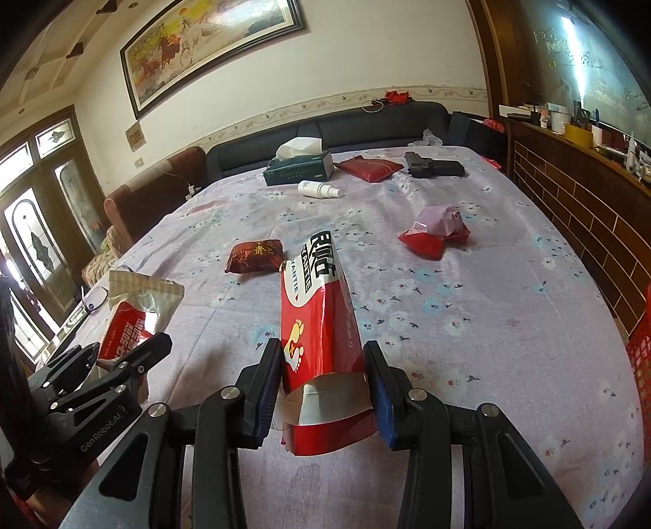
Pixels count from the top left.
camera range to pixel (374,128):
1274 mm
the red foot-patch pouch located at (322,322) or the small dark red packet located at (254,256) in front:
The red foot-patch pouch
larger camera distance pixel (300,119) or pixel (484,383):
Pixel (300,119)
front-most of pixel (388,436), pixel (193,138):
Pixel (388,436)
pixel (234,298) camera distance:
266 mm
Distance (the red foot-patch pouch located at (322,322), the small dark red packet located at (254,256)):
206 mm
